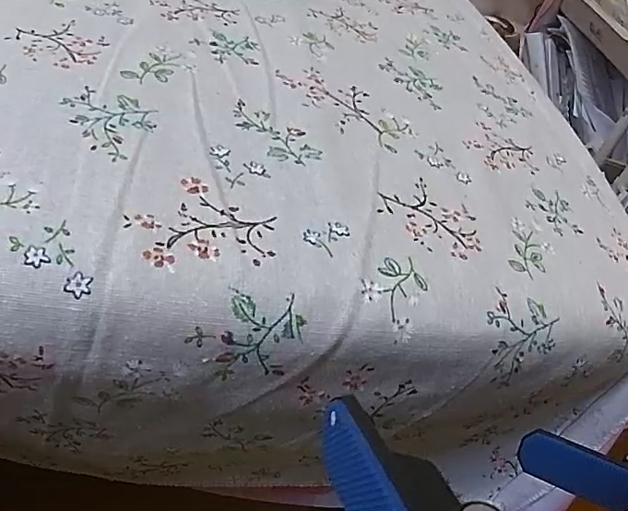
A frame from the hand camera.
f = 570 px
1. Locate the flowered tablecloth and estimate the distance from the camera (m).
(154, 154), 0.230 meters
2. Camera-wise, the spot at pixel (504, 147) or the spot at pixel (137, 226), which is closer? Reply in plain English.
The spot at pixel (137, 226) is closer to the camera.
